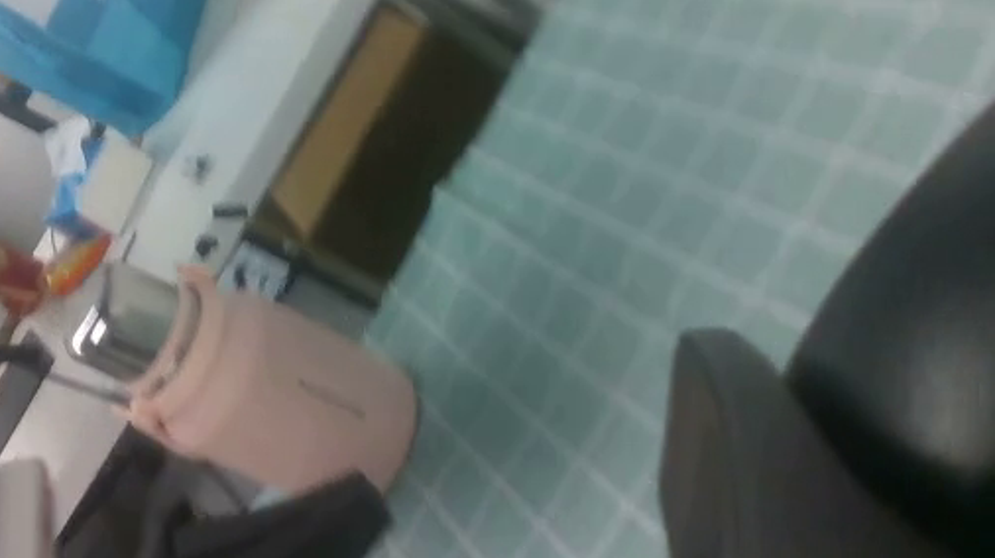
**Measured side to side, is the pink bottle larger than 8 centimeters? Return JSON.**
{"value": true}

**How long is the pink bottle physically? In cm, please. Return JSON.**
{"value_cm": 18.2}

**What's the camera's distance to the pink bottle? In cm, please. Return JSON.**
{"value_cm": 74.3}

